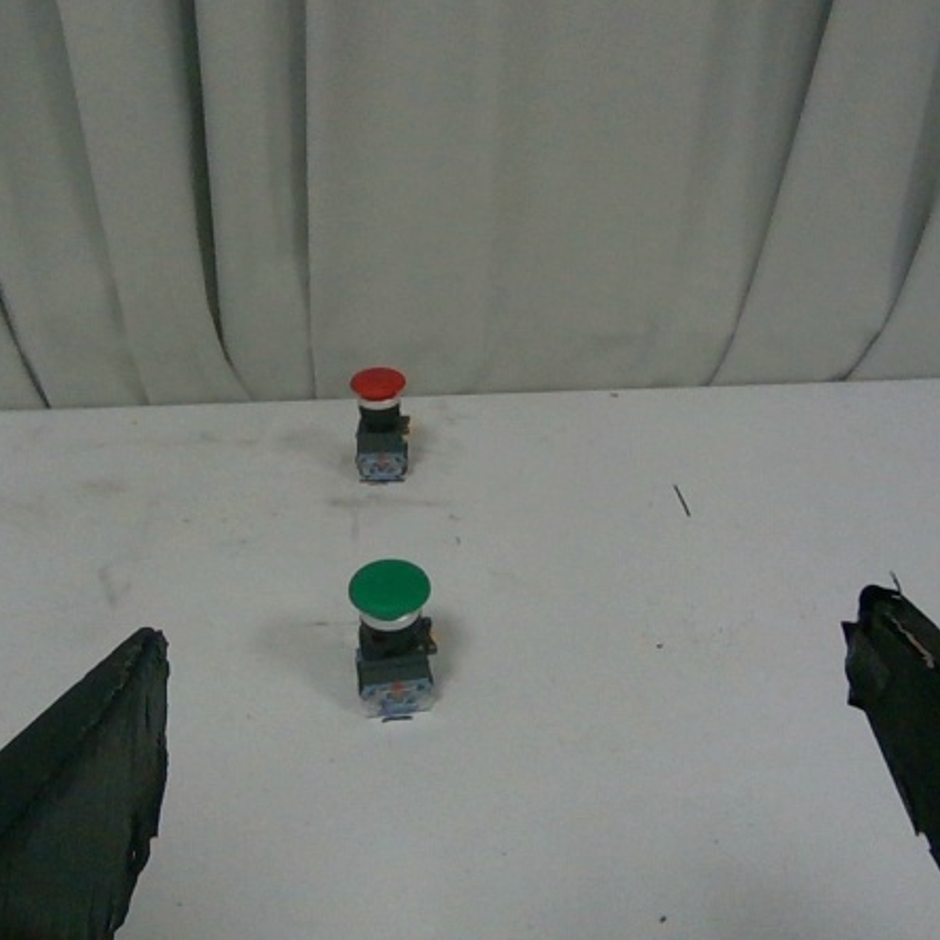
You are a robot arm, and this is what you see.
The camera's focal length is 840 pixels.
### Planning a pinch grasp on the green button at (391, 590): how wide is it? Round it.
4 centimeters

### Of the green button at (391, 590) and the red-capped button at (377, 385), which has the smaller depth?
the green button

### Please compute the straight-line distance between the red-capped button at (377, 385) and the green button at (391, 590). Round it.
21 centimeters

